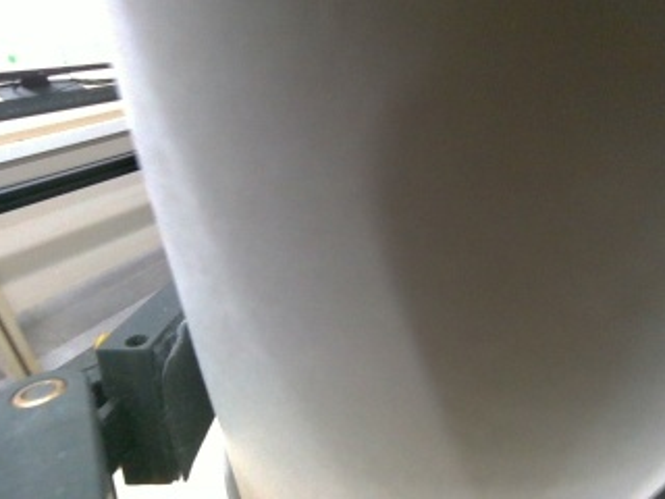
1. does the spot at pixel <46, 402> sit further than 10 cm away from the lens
No.
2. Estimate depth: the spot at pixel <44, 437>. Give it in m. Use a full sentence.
In this image, the depth of the spot at pixel <44, 437> is roughly 0.063 m.
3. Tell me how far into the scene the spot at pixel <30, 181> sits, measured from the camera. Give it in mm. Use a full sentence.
The spot at pixel <30, 181> is at a depth of 927 mm.
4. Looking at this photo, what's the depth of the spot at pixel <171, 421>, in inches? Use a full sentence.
The depth of the spot at pixel <171, 421> is 3.0 in.
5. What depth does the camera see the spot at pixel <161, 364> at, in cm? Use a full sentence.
The spot at pixel <161, 364> appears at a camera distance of 7.2 cm.
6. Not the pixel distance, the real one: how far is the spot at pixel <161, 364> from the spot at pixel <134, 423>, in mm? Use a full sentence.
The vector from the spot at pixel <161, 364> to the spot at pixel <134, 423> has a length of 12 mm.
